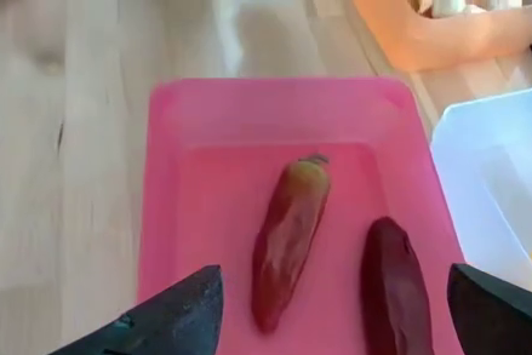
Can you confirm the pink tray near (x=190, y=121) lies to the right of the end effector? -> no
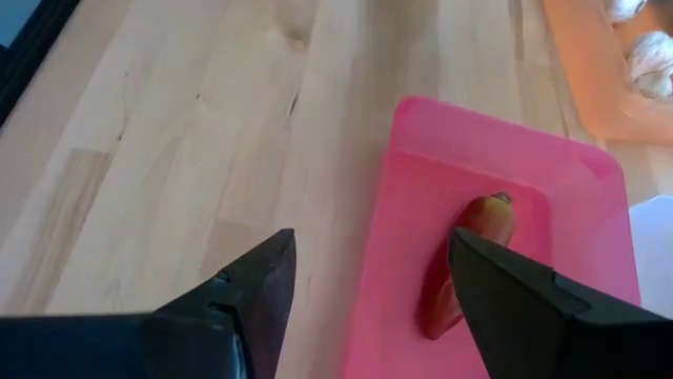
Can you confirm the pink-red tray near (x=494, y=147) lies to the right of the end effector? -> yes
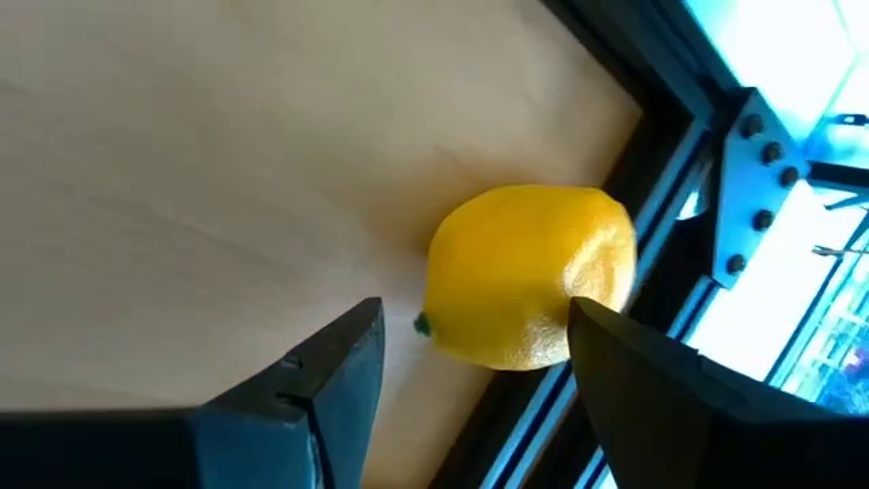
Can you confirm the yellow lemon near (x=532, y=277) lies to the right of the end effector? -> yes
